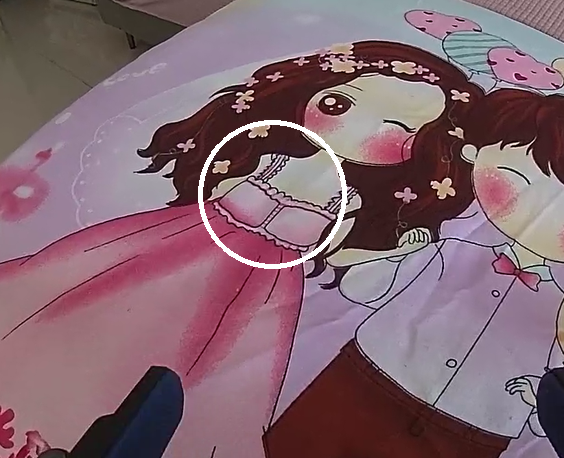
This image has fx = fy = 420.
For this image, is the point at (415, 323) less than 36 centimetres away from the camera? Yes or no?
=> Yes
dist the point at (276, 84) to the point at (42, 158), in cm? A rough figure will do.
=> ~17 centimetres
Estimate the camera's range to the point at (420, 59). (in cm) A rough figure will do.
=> ~27 centimetres
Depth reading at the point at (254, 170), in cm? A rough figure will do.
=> ~23 centimetres
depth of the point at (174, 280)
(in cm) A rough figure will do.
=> ~19 centimetres
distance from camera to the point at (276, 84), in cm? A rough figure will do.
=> ~26 centimetres
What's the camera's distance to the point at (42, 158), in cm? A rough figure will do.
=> ~26 centimetres
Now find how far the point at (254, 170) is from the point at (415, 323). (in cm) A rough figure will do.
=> ~12 centimetres
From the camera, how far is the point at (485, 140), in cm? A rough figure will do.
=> ~22 centimetres
